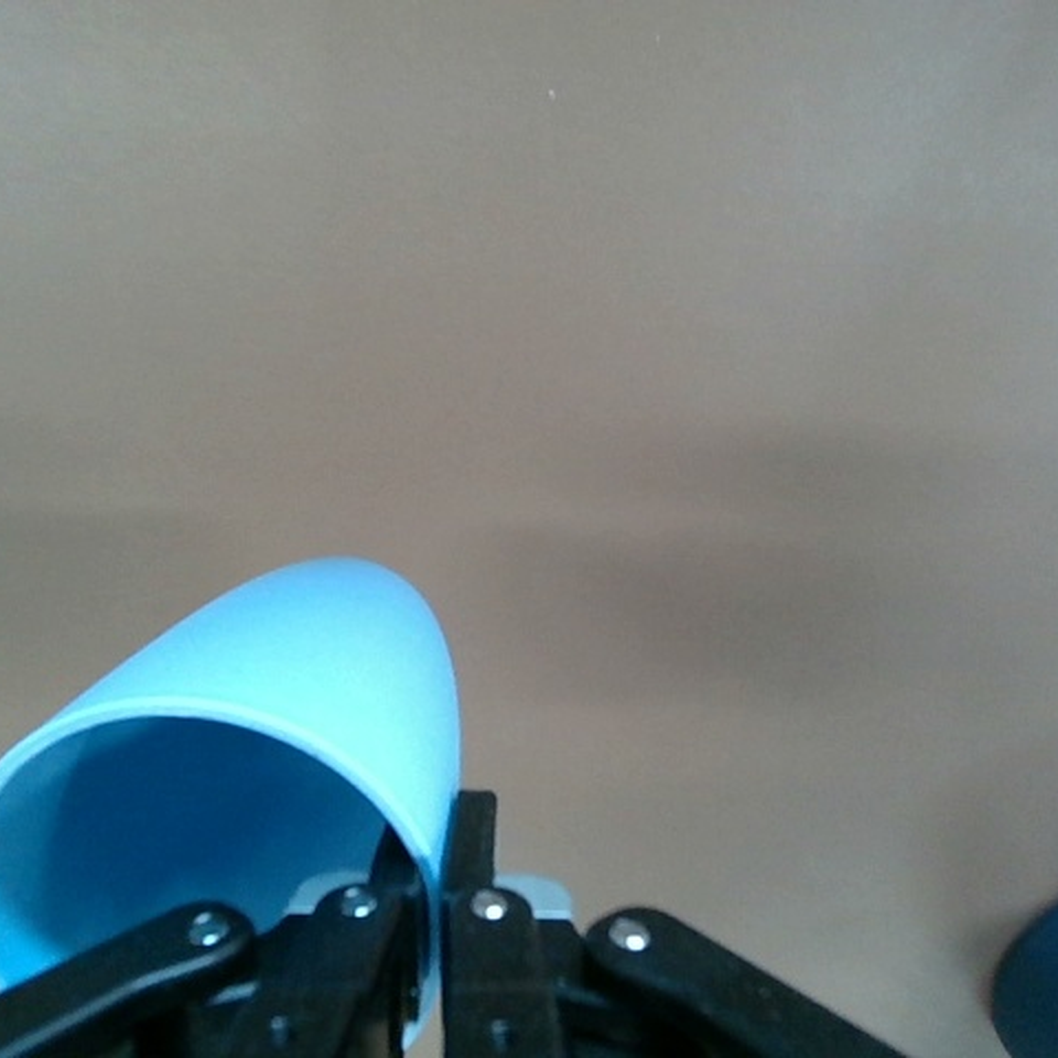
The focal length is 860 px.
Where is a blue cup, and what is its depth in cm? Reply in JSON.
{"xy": [239, 765], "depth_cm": 21.1}
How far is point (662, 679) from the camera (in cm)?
44.7
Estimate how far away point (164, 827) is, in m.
0.181
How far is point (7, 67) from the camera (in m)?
0.347
